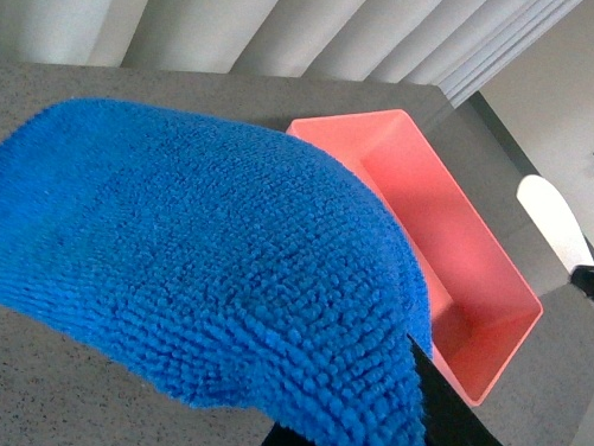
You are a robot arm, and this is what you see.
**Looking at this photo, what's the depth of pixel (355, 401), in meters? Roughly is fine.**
Around 0.06 m

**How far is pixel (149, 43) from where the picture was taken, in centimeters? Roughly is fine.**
Around 56 cm

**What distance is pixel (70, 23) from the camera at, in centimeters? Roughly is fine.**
Around 45 cm

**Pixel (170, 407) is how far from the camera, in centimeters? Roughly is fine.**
Around 37 cm

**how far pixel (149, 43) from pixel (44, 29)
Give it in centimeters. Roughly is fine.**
Around 12 cm

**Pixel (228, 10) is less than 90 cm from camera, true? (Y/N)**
Y

